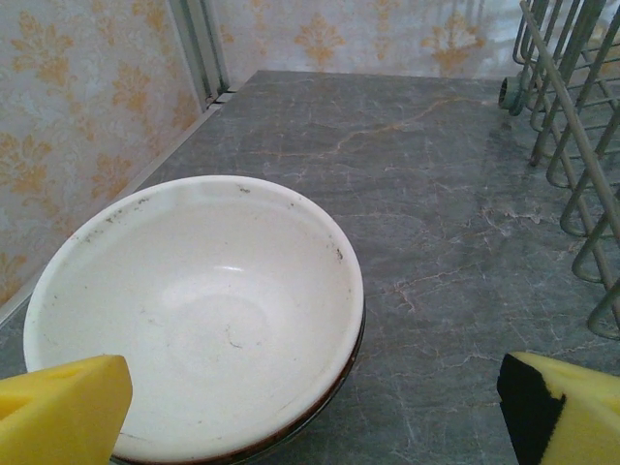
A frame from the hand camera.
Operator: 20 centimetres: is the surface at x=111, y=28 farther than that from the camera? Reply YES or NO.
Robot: YES
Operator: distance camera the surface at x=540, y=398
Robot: 8 centimetres
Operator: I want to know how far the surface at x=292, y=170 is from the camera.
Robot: 31 centimetres
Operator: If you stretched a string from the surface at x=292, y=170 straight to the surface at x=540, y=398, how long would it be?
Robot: 26 centimetres
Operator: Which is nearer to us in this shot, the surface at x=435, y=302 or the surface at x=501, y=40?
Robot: the surface at x=435, y=302
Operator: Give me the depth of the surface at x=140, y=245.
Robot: 17 centimetres
